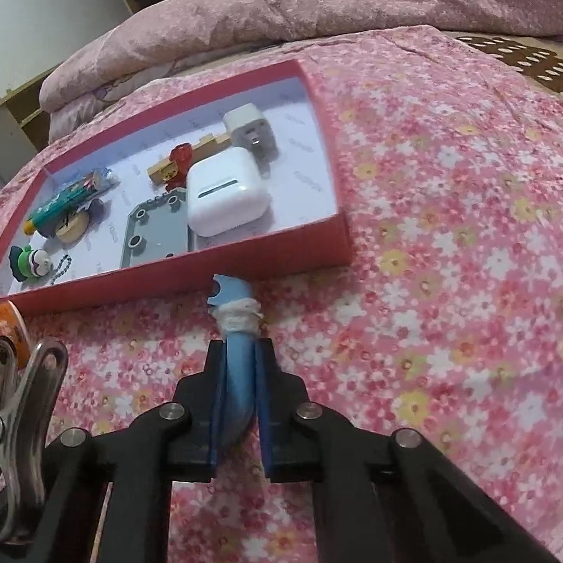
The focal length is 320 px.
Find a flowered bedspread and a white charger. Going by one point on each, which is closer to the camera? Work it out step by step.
Flowered bedspread: at (490, 317), depth: about 9.5 cm
White charger: at (226, 188), depth: about 15.6 cm
Compare the depths: 9.5 < 15.6
Closer to the camera: flowered bedspread
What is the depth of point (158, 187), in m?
0.220
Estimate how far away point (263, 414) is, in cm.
8.1
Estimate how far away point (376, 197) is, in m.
0.147
